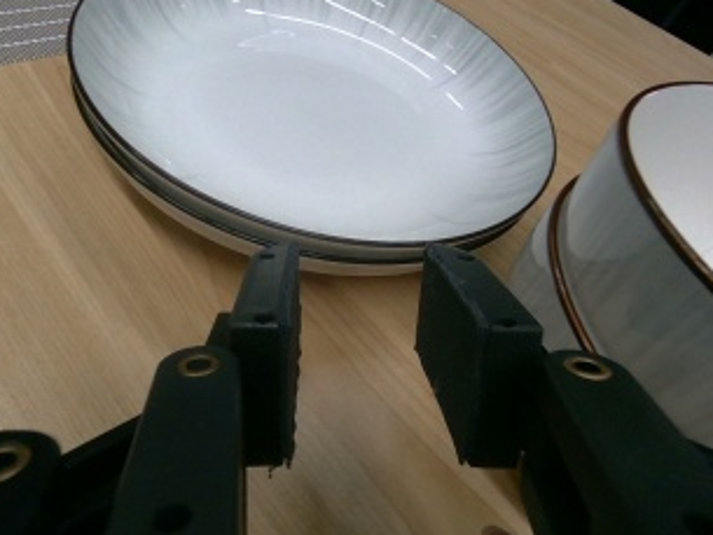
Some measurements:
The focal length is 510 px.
Q: Find the depth of the point at (695, 386). Give it in cm. Answer in JSON.
A: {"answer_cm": 8.4}
Q: So how far away from us is the point at (302, 136) in this picture (cm)? Answer in JSON.
A: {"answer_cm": 20.7}
Q: Estimate the camera's range to the point at (125, 279). Give it in cm. Answer in JSON.
A: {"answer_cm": 15.1}
